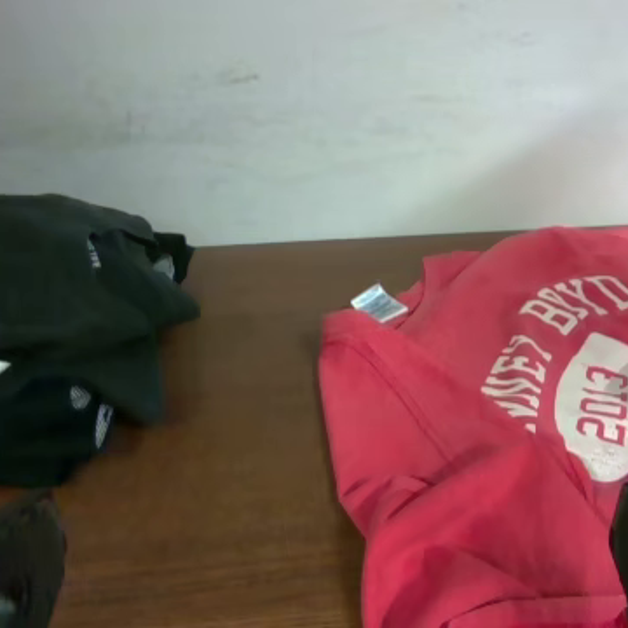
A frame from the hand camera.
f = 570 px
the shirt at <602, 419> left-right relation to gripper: right
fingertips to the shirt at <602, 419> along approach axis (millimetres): 224
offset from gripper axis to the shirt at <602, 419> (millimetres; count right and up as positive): (166, -146)
